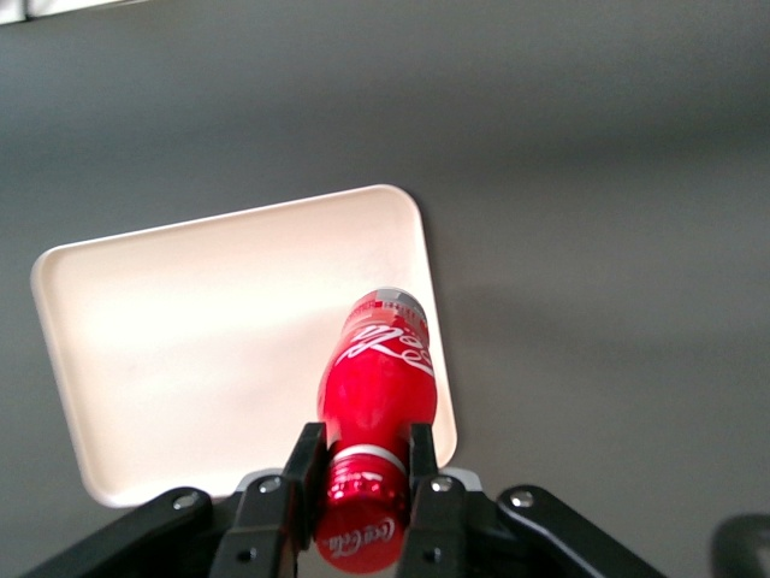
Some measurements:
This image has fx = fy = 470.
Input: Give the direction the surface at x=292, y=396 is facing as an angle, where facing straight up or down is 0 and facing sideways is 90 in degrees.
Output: 0
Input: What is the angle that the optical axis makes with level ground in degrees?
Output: 81
